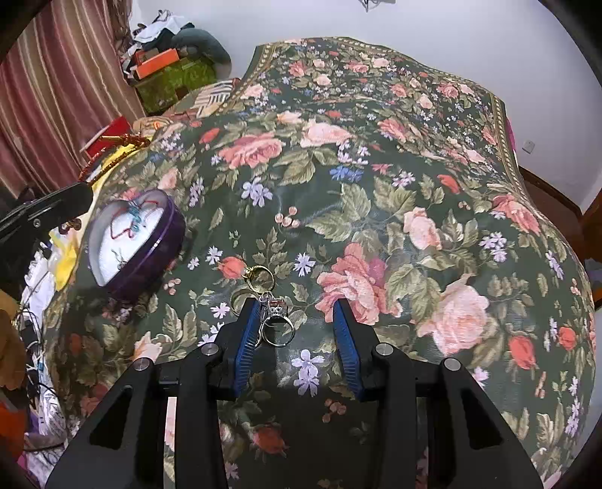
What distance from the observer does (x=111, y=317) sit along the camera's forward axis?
0.15 metres

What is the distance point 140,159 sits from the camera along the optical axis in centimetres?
27.3

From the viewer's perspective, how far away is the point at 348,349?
0.08 meters

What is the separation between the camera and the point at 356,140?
202 mm

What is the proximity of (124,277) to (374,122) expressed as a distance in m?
0.35

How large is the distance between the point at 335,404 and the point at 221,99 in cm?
107.9

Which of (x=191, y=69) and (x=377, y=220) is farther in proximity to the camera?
(x=191, y=69)

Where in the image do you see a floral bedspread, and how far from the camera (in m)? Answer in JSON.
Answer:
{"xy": [414, 169], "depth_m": 0.170}

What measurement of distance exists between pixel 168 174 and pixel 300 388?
25.8cm

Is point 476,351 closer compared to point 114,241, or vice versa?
point 476,351

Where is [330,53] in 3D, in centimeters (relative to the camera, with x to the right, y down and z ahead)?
(10.5, -55.1, 47.5)

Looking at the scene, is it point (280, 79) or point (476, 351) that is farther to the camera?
point (280, 79)

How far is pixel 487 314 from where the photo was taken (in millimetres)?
88

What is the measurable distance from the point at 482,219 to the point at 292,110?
235 millimetres

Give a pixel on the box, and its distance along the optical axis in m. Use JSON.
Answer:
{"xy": [158, 248], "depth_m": 0.161}

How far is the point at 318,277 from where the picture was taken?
15.5cm

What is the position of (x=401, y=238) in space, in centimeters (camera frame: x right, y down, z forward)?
(7.3, -0.7, 14.4)

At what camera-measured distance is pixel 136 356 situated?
0.438 ft

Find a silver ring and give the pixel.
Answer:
(278,331)

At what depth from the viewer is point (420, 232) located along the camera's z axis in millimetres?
143
